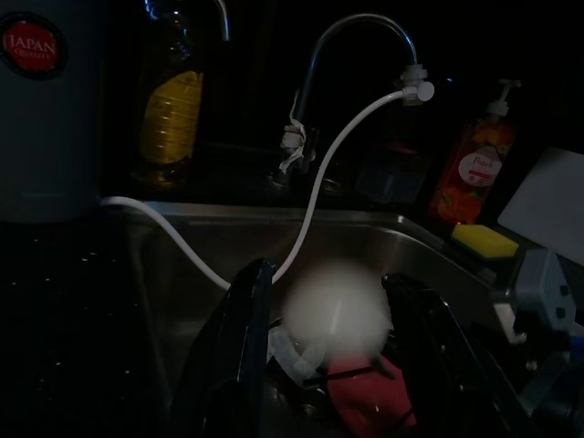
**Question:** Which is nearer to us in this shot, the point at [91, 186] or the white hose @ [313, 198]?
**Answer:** point at [91, 186]

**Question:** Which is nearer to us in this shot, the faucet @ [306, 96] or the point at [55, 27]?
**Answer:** point at [55, 27]

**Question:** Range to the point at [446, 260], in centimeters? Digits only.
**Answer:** 64.3

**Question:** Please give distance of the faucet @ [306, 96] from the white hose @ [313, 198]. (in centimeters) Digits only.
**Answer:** 16.0

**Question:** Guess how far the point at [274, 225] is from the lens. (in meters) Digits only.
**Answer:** 0.580

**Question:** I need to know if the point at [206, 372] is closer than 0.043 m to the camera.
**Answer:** No.

